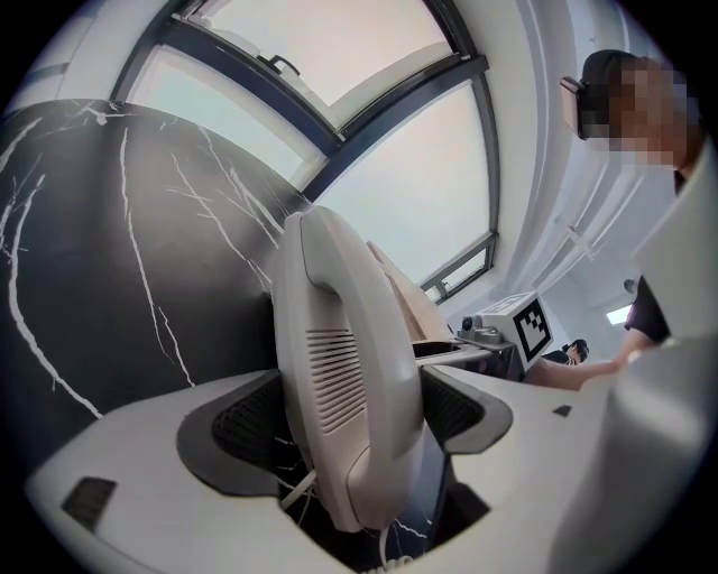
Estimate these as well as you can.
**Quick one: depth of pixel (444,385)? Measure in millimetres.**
79

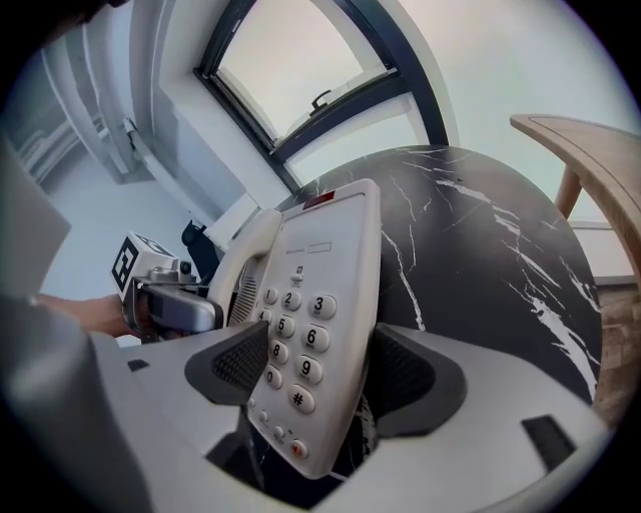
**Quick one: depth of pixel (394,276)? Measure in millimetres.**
122

